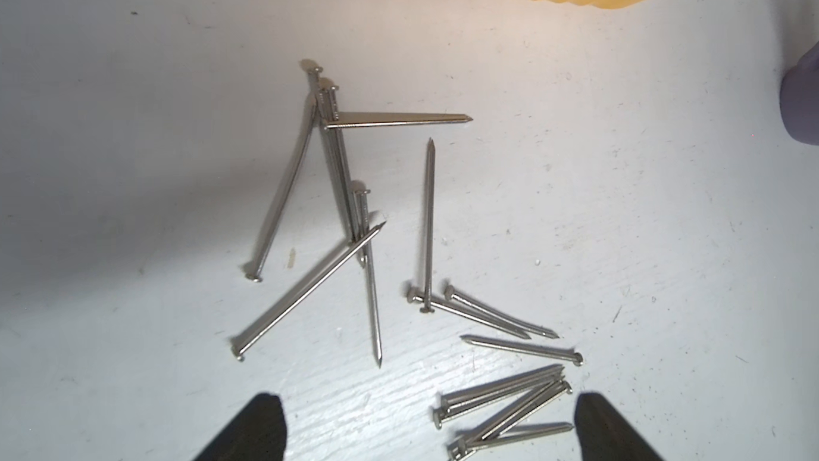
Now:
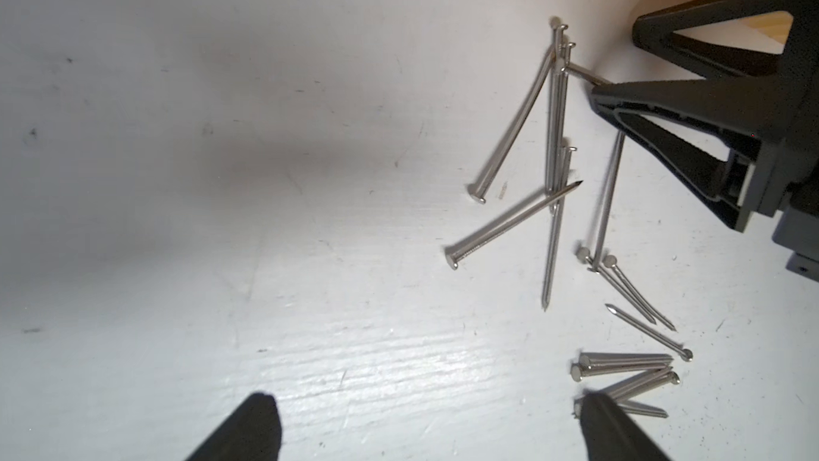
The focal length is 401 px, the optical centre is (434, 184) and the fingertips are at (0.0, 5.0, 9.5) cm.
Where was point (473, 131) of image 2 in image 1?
[235, 207]
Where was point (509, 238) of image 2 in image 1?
[312, 305]
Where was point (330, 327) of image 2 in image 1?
out of view
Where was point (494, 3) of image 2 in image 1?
[225, 66]
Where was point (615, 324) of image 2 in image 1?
[478, 353]
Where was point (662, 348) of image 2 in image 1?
[546, 361]
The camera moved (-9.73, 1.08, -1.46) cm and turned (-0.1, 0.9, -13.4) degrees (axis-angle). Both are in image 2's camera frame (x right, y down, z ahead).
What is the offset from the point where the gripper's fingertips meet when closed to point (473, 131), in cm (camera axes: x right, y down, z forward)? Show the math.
Same point in image 1: (235, 207)
Lens distortion: small
Without the rotation = (235, 207) rotated by (0.1, -0.9, 13.4) degrees = (227, 159)
Parallax in x = 227 - 473 = -246 px
Pixels from centre = 227 - 434 = -207 px
Depth = (focal length * move right - pixels from centre * move ahead) / parallax = (401 * (-9.73) - (-207) * (-1.46)) / (-246) = (-3901.73 - 302.22) / (-246) = -4203.95 / (-246) = 17.1 cm
Right of the camera: about 1.7 cm
Down from the camera: about -2.1 cm
Offset = (right, down, depth) - fingertips = (1.7, -2.1, 17.1) - (0.0, 5.0, 9.5) = (1.7, -7.1, 7.6) cm
Would the fingertips close on that exact spot? no
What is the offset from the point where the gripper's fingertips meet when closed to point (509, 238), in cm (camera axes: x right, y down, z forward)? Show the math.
Same point in image 1: (312, 305)
Lens distortion: small
Without the rotation = (312, 305) rotated by (0.1, -0.9, 13.4) degrees = (280, 272)
Parallax in x = 280 - 509 = -229 px
Pixels from centre = 280 - 434 = -154 px
Depth = (focal length * move right - pixels from centre * move ahead) / parallax = (401 * (-9.73) - (-154) * (-1.46)) / (-229) = (-3901.73 - 224.84) / (-229) = -4126.57 / (-229) = 18.0 cm
Right of the camera = (x - centre x) * depth / focal length = (509 - 434) * 18.0 / 401 = 3.4 cm
Down from the camera = (y - centre y) * depth / focal length = (238 - 184) * 18.0 / 401 = 2.4 cm
Offset = (right, down, depth) - fingertips = (3.4, 2.4, 18.0) - (0.0, 5.0, 9.5) = (3.4, -2.6, 8.5) cm
Would the fingertips close on that exact spot? no
